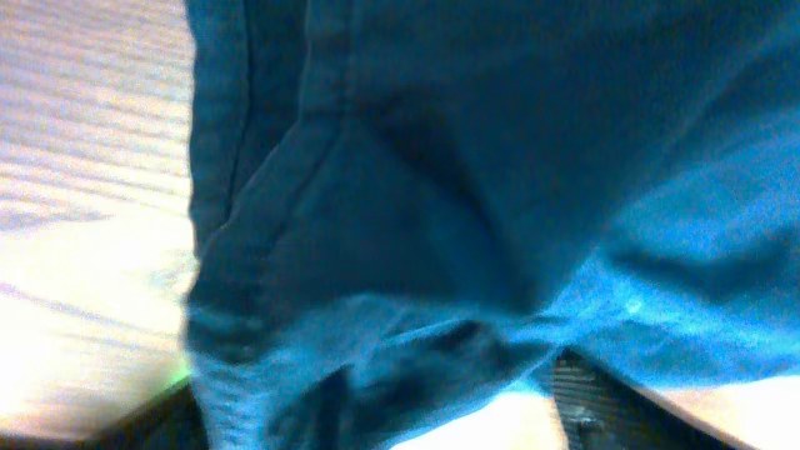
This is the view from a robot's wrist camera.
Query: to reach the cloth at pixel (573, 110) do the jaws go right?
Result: yes
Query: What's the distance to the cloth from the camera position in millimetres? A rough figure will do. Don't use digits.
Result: one hundred fifteen millimetres
